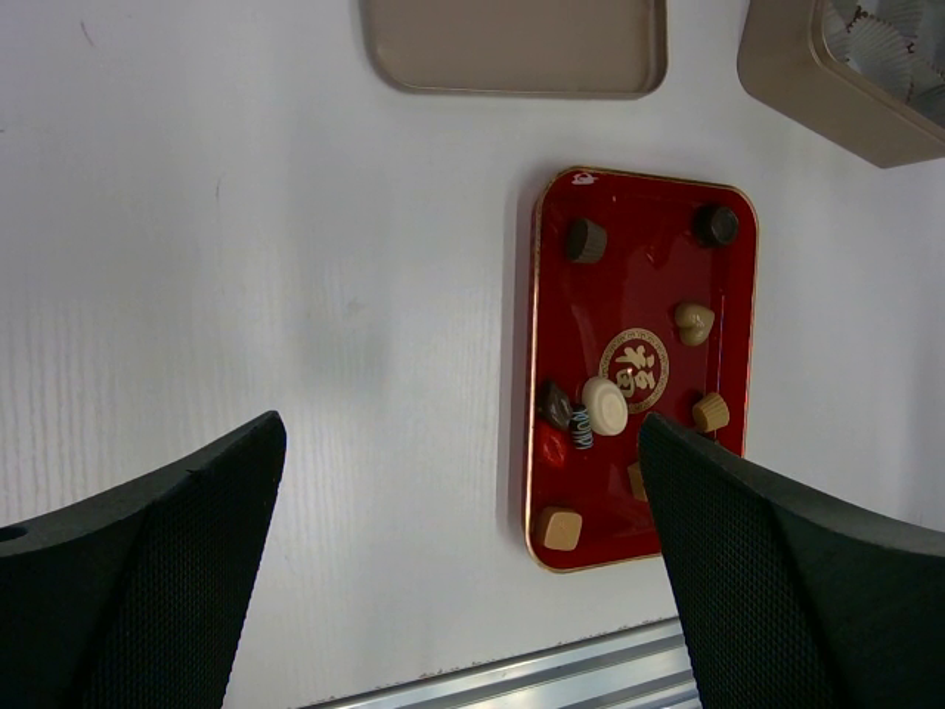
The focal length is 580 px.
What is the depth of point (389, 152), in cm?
30.3
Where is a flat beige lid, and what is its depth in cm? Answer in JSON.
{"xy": [514, 45], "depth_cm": 32.2}
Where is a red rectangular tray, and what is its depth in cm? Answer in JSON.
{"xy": [650, 281], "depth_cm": 37.3}
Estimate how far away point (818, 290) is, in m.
0.44
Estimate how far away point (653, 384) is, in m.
0.38
